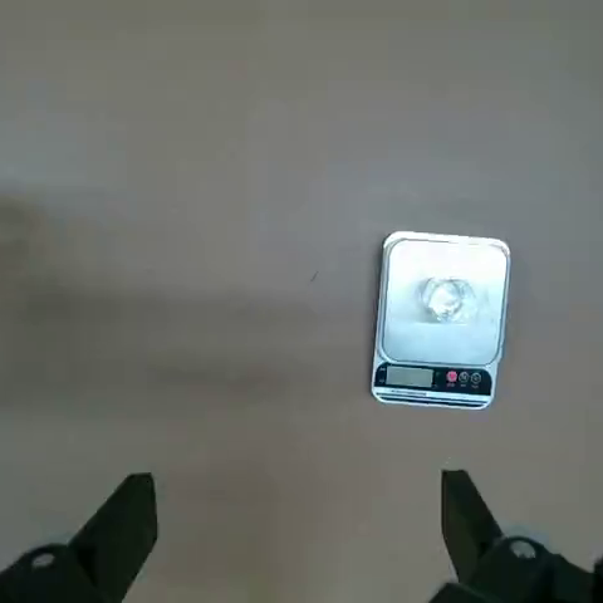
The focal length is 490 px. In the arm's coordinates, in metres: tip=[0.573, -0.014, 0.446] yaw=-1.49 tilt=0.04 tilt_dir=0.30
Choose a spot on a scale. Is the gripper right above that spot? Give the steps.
Scale: at (440, 320)
Spot straight below the gripper: (326, 319)
Gap right in the picture: about 0.129 m
Gap up in the picture: about 0.001 m
Picture right, in the arm's axes = (cos(yaw), sin(yaw)) = (cos(-1.49), sin(-1.49)) = (0.081, -0.997)
Picture up, in the arm's axes = (-sin(yaw), cos(yaw)) = (0.997, 0.081)
Move = gap right * picture right + gap up * picture up = 0.129 * (0.081, -0.997) + 0.001 * (0.997, 0.081) = (0.011, -0.129) m
Target = tip + move = (0.573, -0.014) + (0.011, -0.129) = (0.584, -0.143) m
Distance to move = sqrt(0.011^2 + (-0.129)^2) = 0.129 m
Lined up (within 0.02 m)? 0.129 >= 0.02, so no
